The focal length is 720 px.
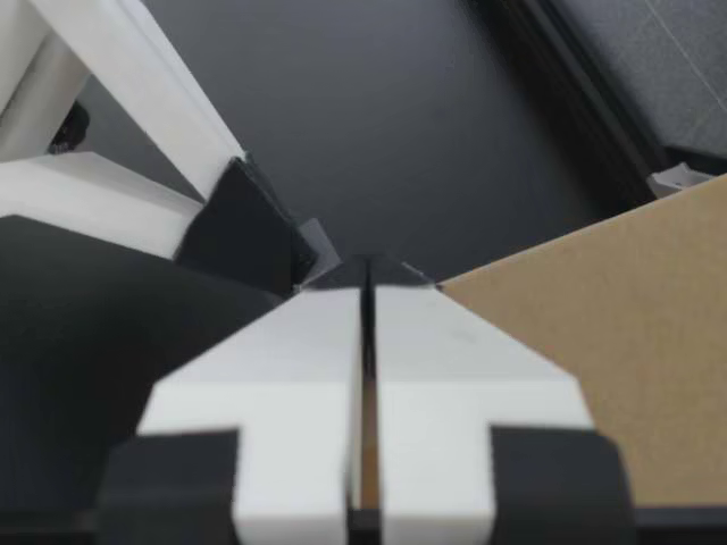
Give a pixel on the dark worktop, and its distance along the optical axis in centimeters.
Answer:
(375, 101), 32.7 centimeters

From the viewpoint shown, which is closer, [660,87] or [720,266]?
[720,266]

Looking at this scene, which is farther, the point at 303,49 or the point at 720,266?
the point at 303,49

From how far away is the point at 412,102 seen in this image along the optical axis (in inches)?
12.94

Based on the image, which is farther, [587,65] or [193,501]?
[587,65]

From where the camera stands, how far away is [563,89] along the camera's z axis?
0.309 m

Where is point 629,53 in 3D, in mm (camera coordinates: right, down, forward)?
(109, -93, 291)

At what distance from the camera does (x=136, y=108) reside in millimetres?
120

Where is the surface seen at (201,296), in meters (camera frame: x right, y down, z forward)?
(-0.061, 0.005, 0.280)

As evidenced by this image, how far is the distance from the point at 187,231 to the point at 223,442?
80 mm

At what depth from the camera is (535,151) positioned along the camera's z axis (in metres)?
0.321

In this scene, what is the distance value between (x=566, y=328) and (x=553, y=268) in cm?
1.5

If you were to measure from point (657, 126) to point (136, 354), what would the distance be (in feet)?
0.720

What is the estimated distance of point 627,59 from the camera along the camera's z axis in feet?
0.956

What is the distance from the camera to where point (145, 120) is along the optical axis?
0.122 m

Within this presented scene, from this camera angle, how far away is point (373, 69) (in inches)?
13.09

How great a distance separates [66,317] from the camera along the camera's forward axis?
27.0cm

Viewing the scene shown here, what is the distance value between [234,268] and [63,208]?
0.032m
